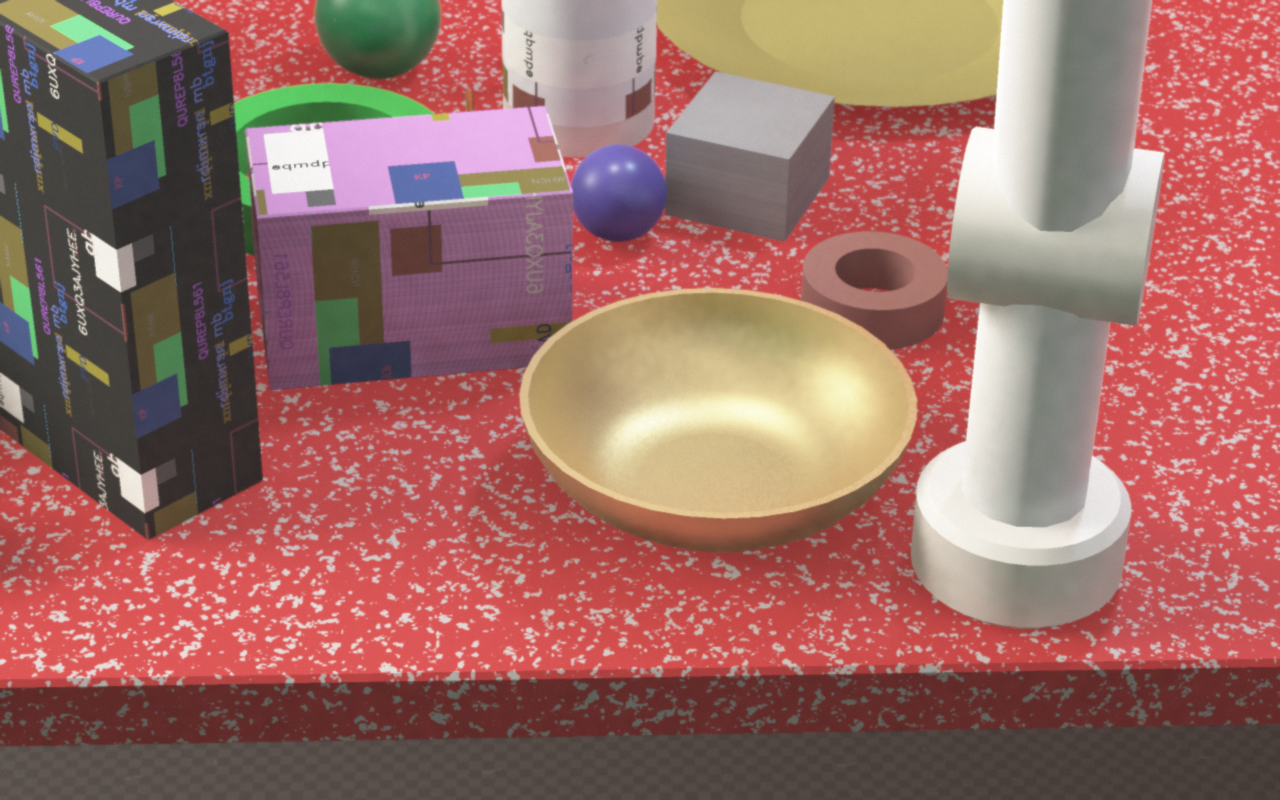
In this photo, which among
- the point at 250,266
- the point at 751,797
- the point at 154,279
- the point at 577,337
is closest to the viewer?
the point at 154,279

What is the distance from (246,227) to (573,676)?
11.52 inches

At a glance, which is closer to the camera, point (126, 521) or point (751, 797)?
point (126, 521)

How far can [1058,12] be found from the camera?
81.7 centimetres

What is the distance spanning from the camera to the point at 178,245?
945 mm

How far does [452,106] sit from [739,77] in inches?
5.43

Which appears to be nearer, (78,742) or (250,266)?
(78,742)

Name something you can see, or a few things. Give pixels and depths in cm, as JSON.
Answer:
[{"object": "block", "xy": [748, 156], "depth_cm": 115.0}, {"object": "ball", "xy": [618, 193], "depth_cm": 113.7}]

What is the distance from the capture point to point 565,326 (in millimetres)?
1039

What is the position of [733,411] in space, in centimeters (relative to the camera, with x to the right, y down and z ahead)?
(3.5, 0.4, 105.7)

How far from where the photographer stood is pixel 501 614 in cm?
96.7

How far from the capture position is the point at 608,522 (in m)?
0.976

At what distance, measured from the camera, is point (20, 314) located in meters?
0.997

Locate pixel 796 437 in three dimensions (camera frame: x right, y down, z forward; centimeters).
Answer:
(5.8, 1.4, 104.5)

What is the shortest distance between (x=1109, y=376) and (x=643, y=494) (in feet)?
0.654

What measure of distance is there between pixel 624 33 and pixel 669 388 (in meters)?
0.202

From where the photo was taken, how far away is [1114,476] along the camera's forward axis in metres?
0.979

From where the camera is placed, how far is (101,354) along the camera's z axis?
964mm
